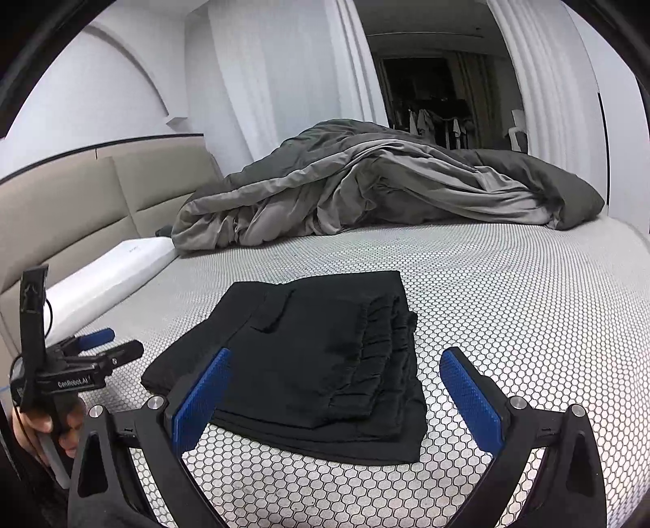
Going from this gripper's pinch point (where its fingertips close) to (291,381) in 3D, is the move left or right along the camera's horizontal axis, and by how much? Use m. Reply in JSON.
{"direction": "left", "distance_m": 0.040}

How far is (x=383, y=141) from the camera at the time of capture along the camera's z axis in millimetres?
611

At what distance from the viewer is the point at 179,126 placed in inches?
62.05

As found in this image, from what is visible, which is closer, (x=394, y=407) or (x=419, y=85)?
(x=394, y=407)

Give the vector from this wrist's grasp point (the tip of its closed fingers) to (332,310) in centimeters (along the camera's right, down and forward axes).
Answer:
(-0.1, 0.7, 21.2)

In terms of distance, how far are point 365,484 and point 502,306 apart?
28.9cm

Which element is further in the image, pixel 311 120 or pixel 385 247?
pixel 311 120

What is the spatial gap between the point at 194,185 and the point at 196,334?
1827 millimetres

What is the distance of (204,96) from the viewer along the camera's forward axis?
1568 millimetres

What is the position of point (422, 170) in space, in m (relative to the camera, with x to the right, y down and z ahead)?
(0.249, -0.300, 0.614)

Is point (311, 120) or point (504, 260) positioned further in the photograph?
point (311, 120)

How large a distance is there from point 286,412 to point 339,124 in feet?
2.992

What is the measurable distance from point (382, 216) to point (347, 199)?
14.7 cm

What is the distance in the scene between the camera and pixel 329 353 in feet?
0.833

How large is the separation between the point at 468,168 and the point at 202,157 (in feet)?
6.677

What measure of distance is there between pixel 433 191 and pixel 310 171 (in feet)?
1.182

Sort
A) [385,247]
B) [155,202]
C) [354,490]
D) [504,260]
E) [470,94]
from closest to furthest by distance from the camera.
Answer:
[354,490]
[504,260]
[385,247]
[155,202]
[470,94]

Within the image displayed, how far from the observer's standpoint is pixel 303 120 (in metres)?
1.692

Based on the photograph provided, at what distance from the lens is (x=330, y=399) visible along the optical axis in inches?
7.29

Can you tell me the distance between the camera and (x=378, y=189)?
757 millimetres

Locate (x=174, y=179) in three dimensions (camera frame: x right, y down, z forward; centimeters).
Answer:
(-115.8, -72.9, 146.1)

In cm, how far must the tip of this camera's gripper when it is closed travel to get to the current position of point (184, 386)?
7.9

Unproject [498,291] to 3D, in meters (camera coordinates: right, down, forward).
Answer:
(0.256, 0.020, 0.325)

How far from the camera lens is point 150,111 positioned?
1.216 m

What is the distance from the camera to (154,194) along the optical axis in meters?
1.290

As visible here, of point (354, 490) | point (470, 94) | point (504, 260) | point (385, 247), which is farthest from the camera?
point (470, 94)

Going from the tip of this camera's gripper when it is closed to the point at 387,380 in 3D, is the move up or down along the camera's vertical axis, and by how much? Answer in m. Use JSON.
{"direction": "down", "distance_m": 0.049}
